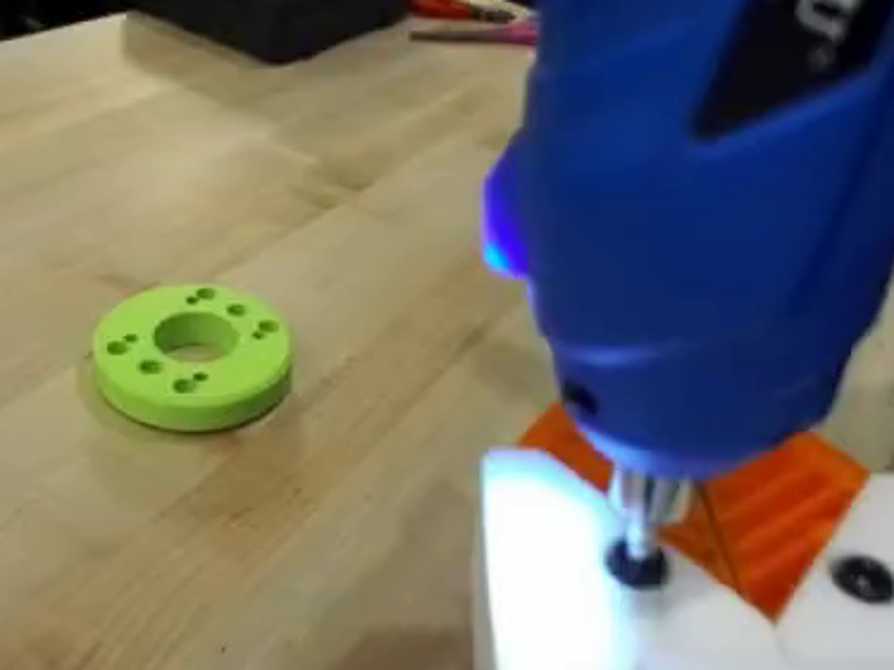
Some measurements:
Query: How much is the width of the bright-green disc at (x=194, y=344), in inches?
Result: Around 3 inches across.
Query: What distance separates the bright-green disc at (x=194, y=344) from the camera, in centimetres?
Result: Approximately 42 centimetres.
